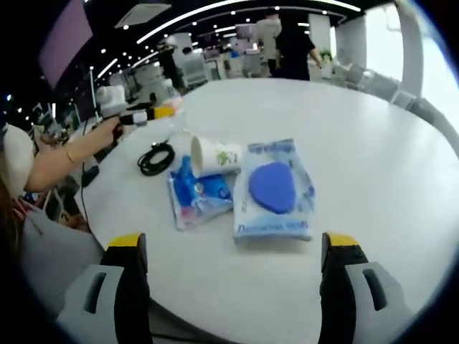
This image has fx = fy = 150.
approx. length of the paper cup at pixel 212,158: 3.5in
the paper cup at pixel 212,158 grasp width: 2.1in
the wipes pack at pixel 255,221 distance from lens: 7.6in
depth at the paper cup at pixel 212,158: 9.4in
